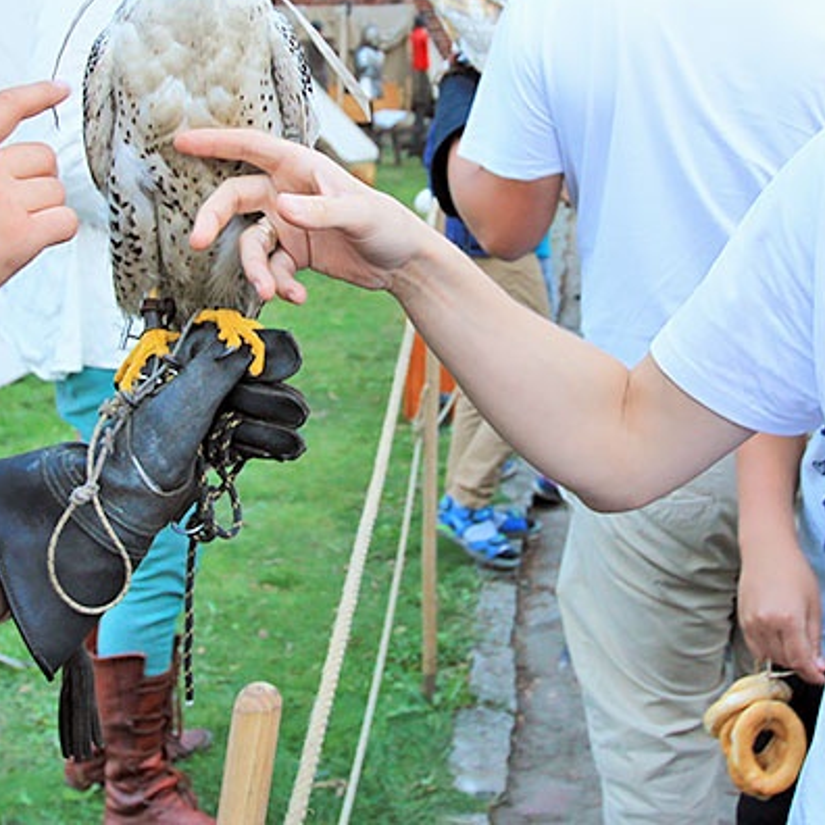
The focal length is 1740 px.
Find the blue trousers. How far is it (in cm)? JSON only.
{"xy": [157, 565], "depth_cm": 260.9}
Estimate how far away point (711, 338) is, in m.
1.544
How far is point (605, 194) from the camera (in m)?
2.308
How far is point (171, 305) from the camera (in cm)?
182.9
